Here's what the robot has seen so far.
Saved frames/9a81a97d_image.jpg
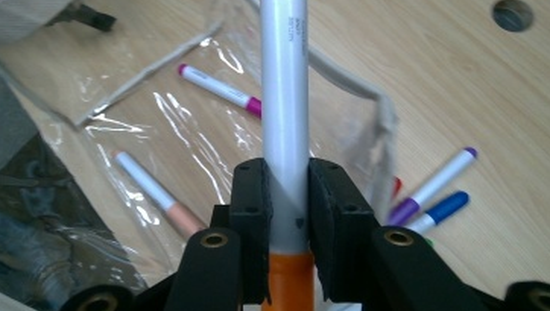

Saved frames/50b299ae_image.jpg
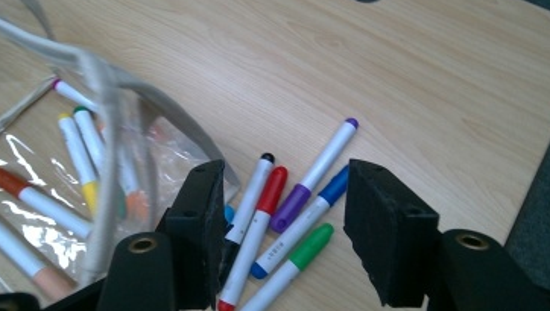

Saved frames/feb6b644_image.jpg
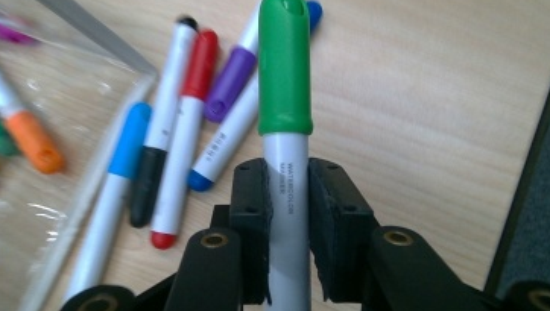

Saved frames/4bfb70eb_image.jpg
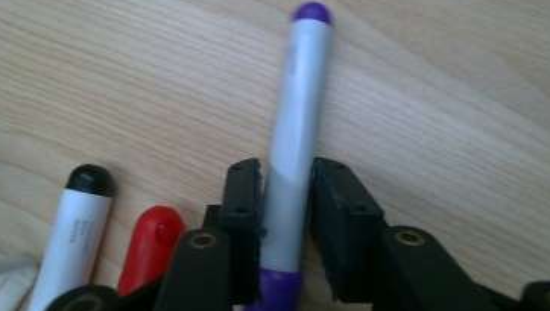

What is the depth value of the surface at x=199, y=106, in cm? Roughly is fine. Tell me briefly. 12 centimetres or so.
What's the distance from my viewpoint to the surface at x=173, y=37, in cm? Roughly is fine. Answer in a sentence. That's 13 centimetres.
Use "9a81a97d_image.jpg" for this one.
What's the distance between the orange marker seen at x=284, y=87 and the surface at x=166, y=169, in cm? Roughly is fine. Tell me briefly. Straight line: 26 centimetres.
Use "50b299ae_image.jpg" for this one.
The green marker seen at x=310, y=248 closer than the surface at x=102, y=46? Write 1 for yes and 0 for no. 1
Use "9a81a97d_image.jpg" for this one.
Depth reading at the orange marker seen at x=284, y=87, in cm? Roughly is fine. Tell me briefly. 11 centimetres from the camera.
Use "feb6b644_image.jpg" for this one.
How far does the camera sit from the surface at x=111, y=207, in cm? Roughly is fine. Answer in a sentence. Its depth is about 19 centimetres.
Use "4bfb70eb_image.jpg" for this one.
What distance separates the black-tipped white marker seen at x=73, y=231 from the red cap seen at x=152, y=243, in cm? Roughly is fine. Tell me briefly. Best guess: 3 centimetres.
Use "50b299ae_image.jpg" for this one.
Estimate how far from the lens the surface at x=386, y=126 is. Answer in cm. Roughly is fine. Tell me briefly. Maybe 34 centimetres.
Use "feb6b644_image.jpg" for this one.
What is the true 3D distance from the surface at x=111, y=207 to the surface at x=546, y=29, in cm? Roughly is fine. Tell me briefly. Estimated: 28 centimetres.
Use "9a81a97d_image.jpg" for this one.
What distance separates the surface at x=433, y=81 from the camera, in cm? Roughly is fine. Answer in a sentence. The surface at x=433, y=81 sits about 38 centimetres away.
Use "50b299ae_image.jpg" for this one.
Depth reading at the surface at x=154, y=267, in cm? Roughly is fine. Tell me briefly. Estimated at 6 centimetres.
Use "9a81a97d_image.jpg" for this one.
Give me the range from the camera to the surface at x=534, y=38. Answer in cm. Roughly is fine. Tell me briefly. Roughly 41 centimetres.
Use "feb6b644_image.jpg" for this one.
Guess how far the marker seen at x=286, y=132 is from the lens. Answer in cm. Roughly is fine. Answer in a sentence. I'd say 10 centimetres.
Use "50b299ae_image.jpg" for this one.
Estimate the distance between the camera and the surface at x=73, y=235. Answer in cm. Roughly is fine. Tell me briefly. Roughly 29 centimetres.
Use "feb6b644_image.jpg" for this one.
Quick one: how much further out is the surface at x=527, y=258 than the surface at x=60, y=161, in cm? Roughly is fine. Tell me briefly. Roughly 57 centimetres farther from the camera.
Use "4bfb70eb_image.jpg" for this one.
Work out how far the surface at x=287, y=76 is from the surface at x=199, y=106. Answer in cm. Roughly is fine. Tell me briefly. Around 3 centimetres.
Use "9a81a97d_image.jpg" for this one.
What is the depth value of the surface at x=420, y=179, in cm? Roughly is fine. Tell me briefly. 35 centimetres from the camera.
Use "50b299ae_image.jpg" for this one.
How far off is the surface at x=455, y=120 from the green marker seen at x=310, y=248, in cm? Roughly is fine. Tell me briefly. Approximately 20 centimetres.
